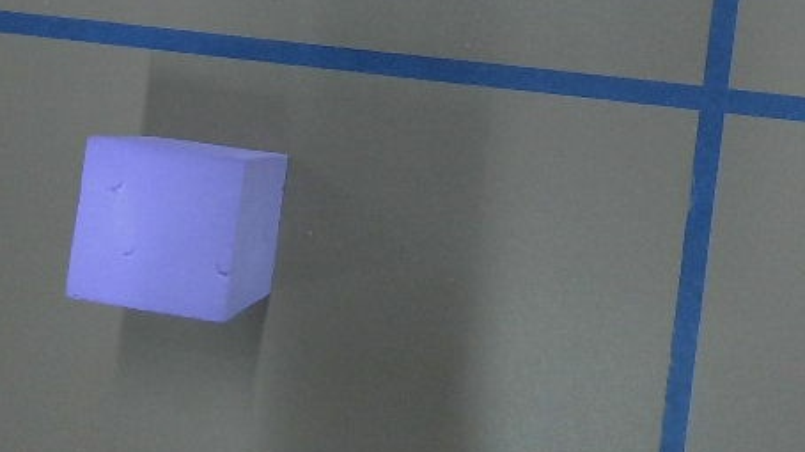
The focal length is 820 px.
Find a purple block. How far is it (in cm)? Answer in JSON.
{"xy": [176, 215], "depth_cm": 30.0}
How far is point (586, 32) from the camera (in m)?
0.345
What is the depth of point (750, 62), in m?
0.338
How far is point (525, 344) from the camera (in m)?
0.345
